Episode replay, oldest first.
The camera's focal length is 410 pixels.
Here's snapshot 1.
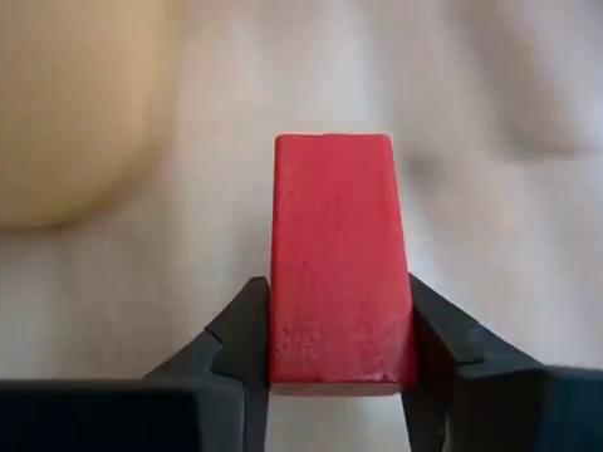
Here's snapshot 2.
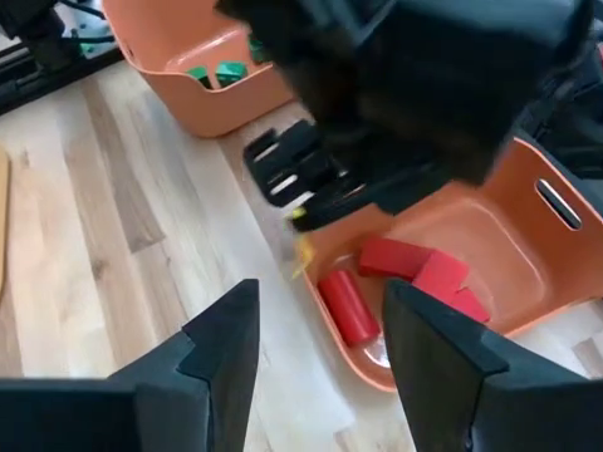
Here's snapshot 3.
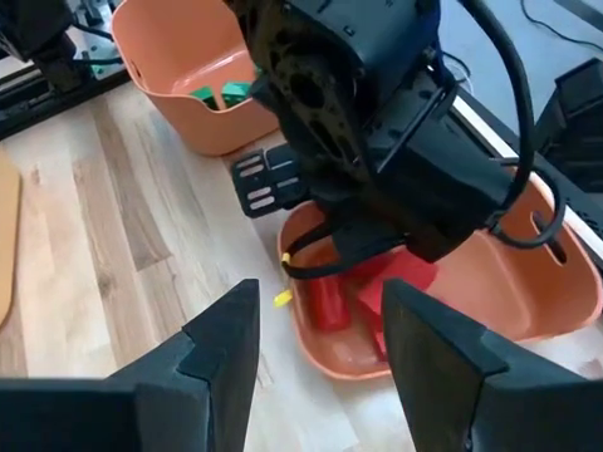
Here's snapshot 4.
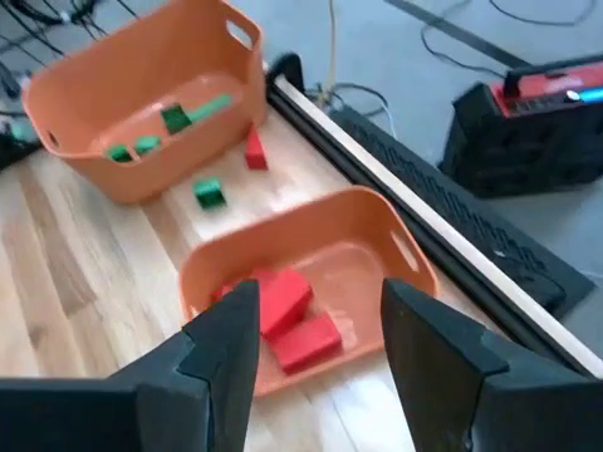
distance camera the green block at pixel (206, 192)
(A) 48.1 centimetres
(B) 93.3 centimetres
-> A
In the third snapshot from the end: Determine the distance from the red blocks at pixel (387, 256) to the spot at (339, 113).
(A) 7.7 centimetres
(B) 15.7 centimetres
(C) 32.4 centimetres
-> B
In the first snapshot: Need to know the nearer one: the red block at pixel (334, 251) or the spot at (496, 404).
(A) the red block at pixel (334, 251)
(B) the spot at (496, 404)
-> B
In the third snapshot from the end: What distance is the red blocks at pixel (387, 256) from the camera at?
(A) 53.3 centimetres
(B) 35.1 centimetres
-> B
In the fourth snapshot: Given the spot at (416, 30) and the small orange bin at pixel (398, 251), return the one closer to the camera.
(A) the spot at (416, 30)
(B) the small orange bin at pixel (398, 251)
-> B
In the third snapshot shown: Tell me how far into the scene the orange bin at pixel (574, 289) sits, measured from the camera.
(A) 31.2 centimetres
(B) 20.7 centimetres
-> A
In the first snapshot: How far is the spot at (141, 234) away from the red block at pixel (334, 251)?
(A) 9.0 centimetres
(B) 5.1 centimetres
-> A
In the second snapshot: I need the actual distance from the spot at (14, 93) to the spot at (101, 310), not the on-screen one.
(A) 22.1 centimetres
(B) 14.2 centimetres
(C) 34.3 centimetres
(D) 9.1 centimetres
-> C
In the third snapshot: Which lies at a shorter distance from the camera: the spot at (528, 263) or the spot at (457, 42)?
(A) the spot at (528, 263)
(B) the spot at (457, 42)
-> A
